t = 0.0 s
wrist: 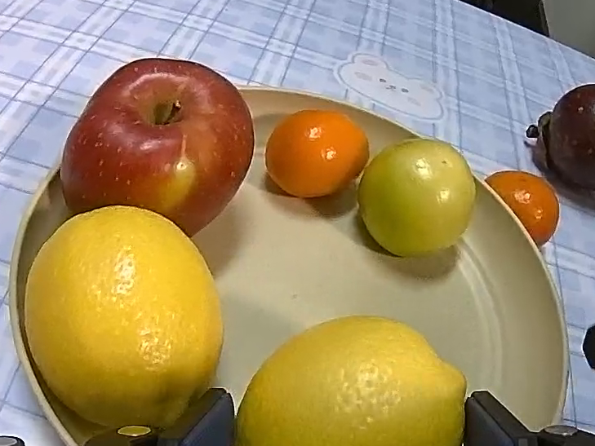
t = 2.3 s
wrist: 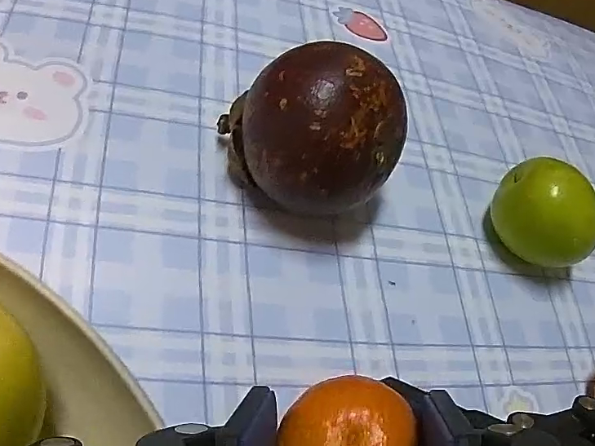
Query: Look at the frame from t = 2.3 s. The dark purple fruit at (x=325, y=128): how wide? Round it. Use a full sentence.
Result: The dark purple fruit at (x=325, y=128) is roughly 5 centimetres across.
